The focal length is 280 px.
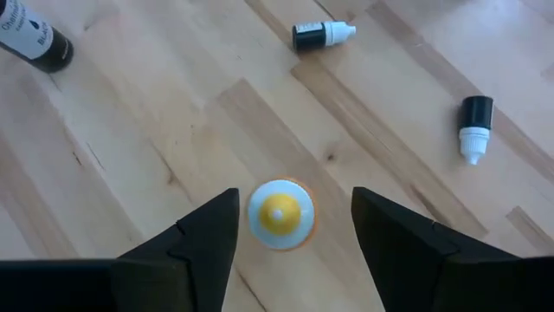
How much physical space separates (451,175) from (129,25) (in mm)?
282

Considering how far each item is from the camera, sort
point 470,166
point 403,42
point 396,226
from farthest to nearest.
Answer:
point 403,42
point 470,166
point 396,226

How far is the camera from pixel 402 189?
20.1cm

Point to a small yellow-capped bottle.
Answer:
[281, 212]

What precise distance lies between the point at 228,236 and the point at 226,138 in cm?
13.3

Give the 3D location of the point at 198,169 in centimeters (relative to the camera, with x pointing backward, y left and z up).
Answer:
(-21.0, 5.8, -1.1)

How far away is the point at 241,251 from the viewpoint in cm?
19.8

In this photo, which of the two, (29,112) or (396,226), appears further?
(29,112)

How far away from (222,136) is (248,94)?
3.8cm

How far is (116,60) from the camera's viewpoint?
0.757 ft

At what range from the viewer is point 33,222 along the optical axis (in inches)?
8.19

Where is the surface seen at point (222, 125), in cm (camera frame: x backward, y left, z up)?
(-21.6, 4.1, 2.3)

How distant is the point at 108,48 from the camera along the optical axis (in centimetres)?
23.3

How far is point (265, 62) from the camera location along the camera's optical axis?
0.224 metres

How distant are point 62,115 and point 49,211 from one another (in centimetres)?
7.5

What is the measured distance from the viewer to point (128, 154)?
21.5cm

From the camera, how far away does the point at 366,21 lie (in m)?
0.227

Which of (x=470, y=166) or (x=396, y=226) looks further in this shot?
(x=470, y=166)
